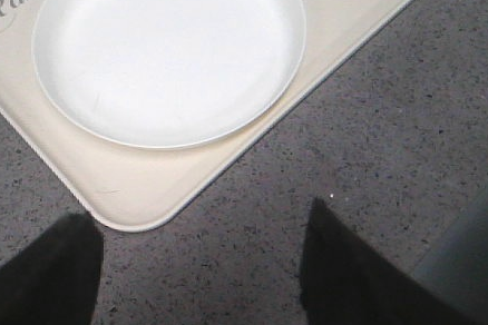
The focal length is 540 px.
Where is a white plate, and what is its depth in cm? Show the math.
Position in the image: (169, 36)
Opposite edges: (32, 38), (304, 38)
Size in pixels = 304 - 32 = 272 px
True size ≈ 18.3 cm
Distance = focal length · true size / size in pixels = 540 · 18.3 / 272 = 36.3 cm
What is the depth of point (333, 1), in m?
0.394
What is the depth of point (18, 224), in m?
0.330
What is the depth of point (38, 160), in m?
0.349
